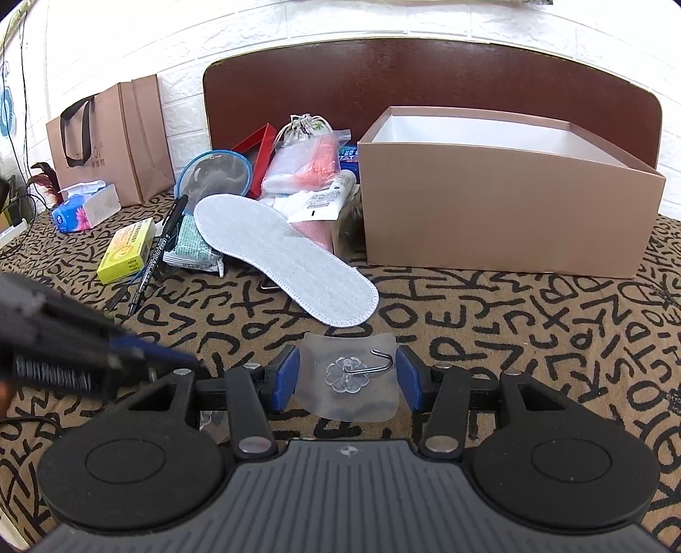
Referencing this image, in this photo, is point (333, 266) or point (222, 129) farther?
point (222, 129)

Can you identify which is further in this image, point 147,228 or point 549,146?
point 549,146

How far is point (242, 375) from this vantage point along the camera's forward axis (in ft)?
0.287

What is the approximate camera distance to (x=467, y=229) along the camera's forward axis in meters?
0.258

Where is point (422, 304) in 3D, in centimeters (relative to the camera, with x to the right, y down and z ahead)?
(5.7, 2.2, 24.5)

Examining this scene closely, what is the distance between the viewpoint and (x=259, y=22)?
40.9 centimetres

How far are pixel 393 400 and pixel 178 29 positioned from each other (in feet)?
2.328

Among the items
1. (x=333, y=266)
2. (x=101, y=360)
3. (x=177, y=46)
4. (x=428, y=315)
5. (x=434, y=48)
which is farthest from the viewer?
(x=177, y=46)

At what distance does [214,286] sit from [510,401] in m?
0.269

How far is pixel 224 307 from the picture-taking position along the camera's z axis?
25.1 centimetres

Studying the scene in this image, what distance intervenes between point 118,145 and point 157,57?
21.0cm

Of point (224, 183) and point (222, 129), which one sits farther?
point (222, 129)

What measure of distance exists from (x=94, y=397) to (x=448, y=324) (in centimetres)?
22.1

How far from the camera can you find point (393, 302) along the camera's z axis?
0.818 ft

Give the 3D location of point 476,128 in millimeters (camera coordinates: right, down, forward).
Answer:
(194, -226, 423)

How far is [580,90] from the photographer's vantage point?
1.125 ft

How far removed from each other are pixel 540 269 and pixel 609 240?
79mm

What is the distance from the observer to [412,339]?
214 millimetres

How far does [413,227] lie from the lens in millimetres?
270

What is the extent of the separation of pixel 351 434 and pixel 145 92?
677mm

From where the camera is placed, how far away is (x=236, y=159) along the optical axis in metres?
0.352

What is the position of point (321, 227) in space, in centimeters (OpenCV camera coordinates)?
(-2.5, -4.3, 28.2)

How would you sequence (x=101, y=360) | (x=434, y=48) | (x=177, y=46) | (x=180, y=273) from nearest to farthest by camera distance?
(x=101, y=360), (x=180, y=273), (x=434, y=48), (x=177, y=46)
